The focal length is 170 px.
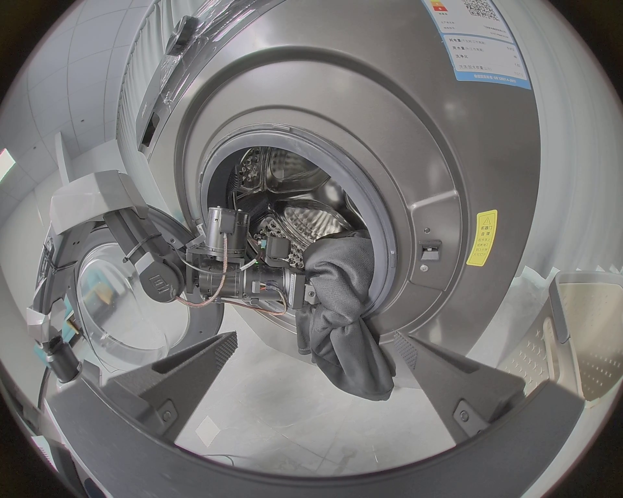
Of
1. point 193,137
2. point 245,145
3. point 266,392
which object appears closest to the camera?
point 245,145

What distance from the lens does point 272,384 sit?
476 mm

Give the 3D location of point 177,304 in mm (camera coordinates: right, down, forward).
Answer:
(-307, 126, 311)

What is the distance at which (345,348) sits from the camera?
0.228 m

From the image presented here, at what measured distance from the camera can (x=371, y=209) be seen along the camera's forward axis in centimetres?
14.3

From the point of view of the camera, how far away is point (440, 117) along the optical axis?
0.254ft

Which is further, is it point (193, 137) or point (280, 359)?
point (280, 359)

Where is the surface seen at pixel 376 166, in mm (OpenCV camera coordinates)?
(53, -68, 125)

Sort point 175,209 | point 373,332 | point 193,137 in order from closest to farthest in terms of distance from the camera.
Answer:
point 193,137, point 373,332, point 175,209

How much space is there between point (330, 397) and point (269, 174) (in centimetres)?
72.7

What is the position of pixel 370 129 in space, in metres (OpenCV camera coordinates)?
(0.045, -0.092, 0.109)

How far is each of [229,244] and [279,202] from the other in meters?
0.392

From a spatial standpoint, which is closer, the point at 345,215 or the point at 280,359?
the point at 345,215

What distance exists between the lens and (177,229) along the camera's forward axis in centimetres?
28.1

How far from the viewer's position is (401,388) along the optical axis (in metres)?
0.353

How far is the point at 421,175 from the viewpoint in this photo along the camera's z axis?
4.37 inches

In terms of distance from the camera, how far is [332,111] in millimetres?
112

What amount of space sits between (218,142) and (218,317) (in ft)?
1.261

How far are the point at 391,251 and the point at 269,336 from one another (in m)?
0.484

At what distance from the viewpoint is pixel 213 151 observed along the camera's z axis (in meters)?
0.179

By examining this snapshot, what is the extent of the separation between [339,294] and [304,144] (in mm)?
170

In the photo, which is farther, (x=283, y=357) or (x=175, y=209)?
(x=283, y=357)
